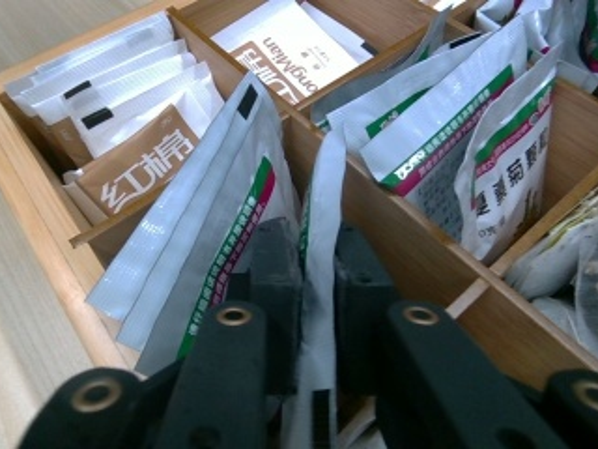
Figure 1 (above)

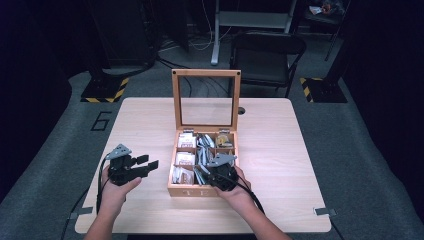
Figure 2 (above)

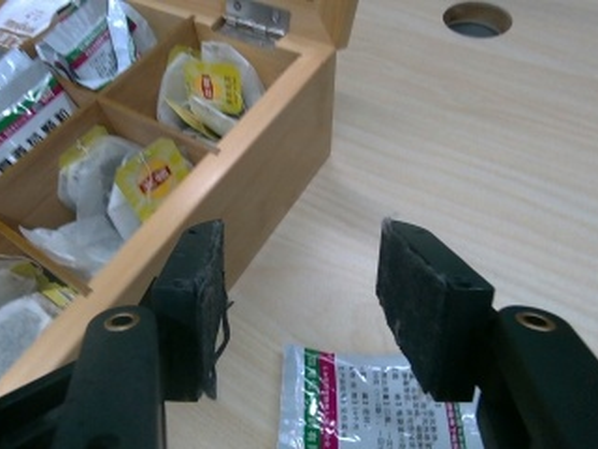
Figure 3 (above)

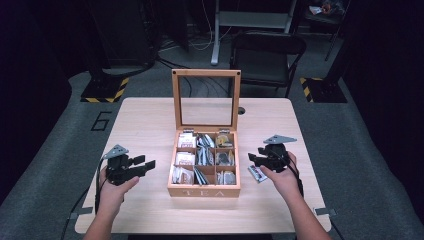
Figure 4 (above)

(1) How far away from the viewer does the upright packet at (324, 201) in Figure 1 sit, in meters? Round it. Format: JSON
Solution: {"answer_m": 0.08}
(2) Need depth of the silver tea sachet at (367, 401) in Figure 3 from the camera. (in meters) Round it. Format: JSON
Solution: {"answer_m": 0.17}
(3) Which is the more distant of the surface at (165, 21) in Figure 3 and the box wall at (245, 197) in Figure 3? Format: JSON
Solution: {"answer": "surface at (165, 21) in Figure 3"}
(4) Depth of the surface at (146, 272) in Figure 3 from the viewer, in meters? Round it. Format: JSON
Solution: {"answer_m": 0.13}
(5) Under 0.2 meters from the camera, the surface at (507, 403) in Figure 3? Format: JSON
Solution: {"answer": true}
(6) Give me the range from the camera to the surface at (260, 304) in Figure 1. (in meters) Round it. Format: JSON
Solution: {"answer_m": 0.07}
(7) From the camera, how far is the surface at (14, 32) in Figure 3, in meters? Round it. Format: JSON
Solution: {"answer_m": 0.23}
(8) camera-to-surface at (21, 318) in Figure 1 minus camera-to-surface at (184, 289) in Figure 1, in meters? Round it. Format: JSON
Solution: {"answer_m": 0.07}
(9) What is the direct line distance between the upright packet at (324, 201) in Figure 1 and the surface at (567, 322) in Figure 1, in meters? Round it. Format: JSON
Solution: {"answer_m": 0.09}
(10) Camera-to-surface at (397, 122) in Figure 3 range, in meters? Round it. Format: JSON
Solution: {"answer_m": 0.27}
